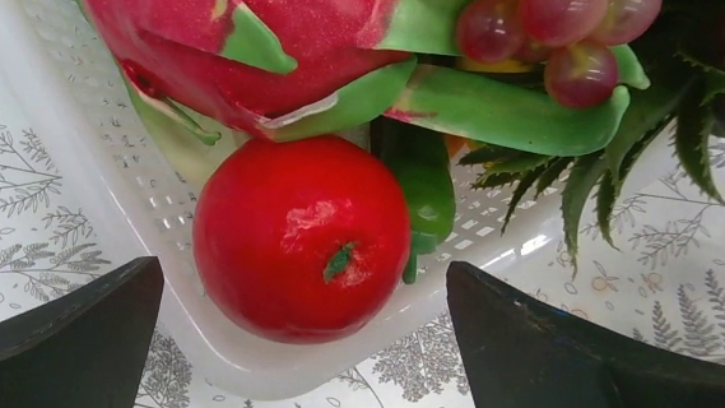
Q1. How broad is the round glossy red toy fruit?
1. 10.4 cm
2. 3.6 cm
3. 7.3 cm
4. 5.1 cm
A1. 3

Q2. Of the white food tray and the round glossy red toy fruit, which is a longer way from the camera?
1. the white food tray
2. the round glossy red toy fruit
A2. 1

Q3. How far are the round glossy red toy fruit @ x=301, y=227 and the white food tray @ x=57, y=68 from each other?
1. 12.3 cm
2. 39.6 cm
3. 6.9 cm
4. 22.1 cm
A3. 1

